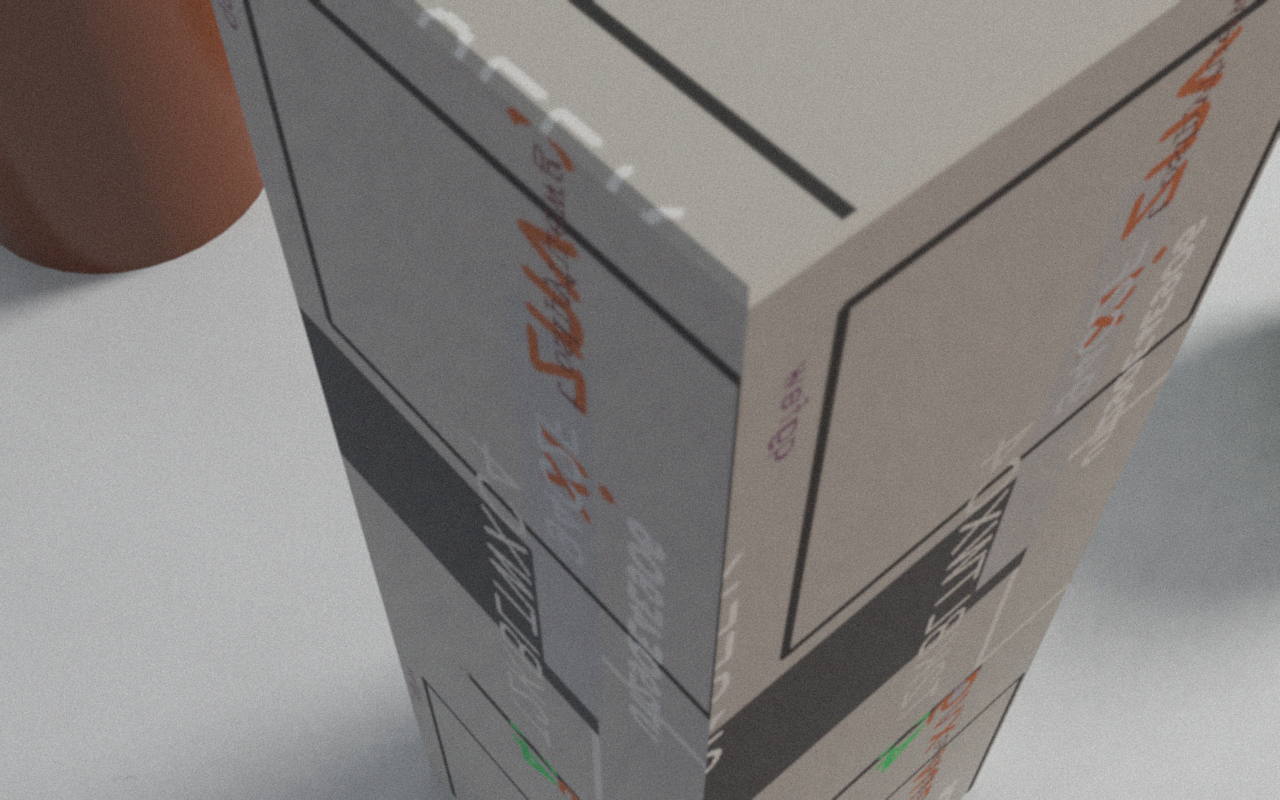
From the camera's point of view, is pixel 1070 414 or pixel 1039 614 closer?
pixel 1070 414

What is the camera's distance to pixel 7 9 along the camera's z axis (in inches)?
11.49

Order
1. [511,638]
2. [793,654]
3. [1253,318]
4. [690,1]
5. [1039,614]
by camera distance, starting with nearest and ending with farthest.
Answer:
[690,1], [793,654], [511,638], [1039,614], [1253,318]

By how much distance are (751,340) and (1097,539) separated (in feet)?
0.775

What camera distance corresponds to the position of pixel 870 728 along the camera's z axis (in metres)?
0.194

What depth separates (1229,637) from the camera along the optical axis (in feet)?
0.996

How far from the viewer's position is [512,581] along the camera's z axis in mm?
171

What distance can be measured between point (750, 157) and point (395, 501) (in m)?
0.103

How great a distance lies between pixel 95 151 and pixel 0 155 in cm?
2.0

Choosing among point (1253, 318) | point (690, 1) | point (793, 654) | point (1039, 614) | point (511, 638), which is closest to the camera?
point (690, 1)

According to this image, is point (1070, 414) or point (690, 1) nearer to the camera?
point (690, 1)

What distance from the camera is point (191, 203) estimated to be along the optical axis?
348 millimetres

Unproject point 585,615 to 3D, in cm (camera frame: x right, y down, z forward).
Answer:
(-0.5, 2.1, 15.7)

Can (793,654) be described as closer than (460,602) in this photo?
Yes

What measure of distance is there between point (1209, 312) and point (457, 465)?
237 mm

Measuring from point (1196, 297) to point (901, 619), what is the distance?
46 mm

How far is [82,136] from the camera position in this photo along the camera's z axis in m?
0.320

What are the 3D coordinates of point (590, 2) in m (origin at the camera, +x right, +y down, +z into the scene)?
(-0.003, -0.027, 0.109)

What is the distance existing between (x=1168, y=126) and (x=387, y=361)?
0.258ft

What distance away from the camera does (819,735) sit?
17.8 centimetres

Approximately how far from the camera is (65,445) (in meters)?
0.329

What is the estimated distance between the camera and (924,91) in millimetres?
104

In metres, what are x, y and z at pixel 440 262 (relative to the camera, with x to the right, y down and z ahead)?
(-0.017, -0.012, 0.132)
